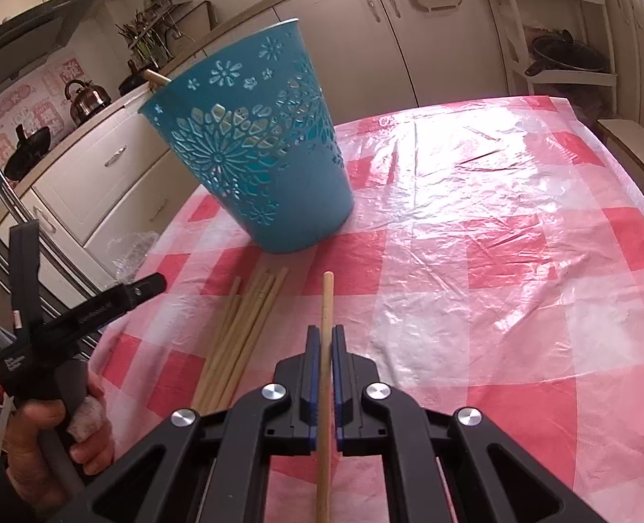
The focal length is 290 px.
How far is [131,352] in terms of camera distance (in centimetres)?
23.2

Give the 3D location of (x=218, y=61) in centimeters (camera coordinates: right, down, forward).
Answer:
(-5.5, -10.6, 12.0)

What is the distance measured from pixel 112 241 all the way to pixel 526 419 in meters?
1.185

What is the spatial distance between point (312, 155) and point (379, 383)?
15.2 centimetres

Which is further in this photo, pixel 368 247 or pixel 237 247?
pixel 237 247

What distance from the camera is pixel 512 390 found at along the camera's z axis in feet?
0.330

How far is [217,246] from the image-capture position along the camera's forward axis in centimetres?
29.1

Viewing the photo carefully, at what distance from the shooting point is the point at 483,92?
814mm

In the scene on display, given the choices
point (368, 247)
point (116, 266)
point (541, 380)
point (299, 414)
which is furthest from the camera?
point (116, 266)

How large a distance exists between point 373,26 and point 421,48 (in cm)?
18.5

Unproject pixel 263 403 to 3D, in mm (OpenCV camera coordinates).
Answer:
(-17, 40, 74)

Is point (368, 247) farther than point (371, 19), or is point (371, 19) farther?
point (371, 19)

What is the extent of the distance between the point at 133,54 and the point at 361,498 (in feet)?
7.325

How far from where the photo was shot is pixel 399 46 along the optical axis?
784 mm

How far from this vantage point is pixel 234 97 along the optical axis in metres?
0.138

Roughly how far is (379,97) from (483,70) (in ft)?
1.379

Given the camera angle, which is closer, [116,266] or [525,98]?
[525,98]

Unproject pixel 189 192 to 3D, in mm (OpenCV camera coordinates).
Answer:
(-679, -353, 1351)

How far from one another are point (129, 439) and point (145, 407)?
34mm

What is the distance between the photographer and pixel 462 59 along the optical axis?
2.443 ft

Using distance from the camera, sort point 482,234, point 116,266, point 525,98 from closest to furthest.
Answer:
point 482,234, point 525,98, point 116,266

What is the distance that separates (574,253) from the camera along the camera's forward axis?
0.404 ft

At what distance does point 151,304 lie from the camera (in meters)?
0.274
